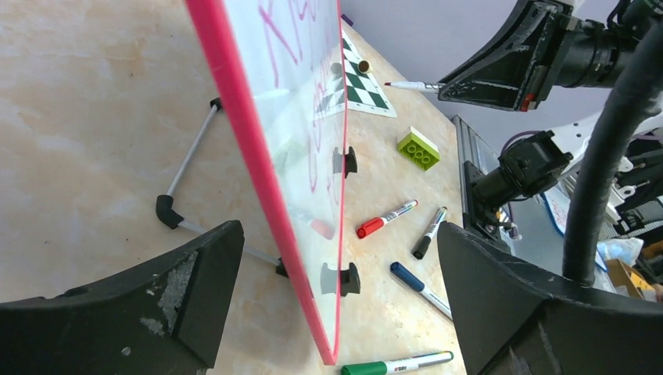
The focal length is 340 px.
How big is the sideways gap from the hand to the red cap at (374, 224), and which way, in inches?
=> Best guess: 1.6 inches to the right.
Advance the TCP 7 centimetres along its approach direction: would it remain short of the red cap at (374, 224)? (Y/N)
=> Y
